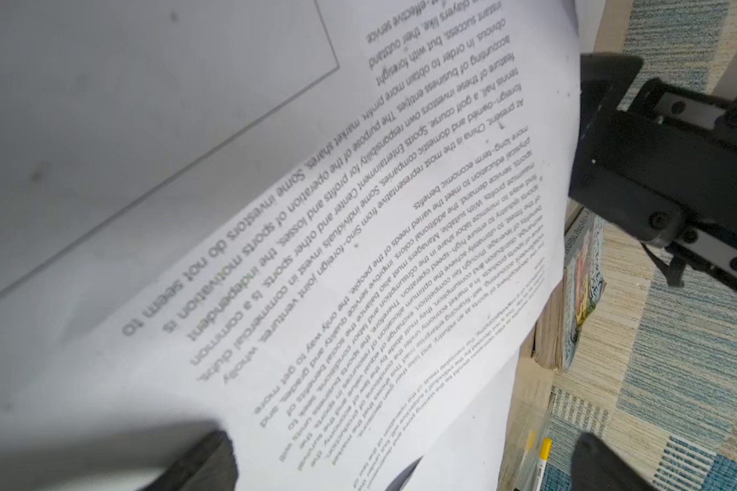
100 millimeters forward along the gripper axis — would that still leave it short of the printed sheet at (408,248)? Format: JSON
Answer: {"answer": false}
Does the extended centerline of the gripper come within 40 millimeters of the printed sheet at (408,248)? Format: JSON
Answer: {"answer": true}
